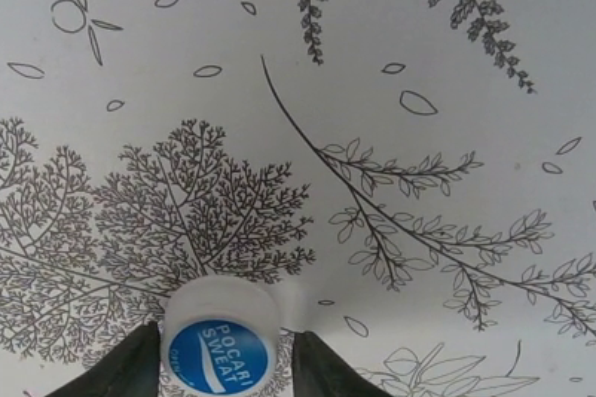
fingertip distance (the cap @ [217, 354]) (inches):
0.6
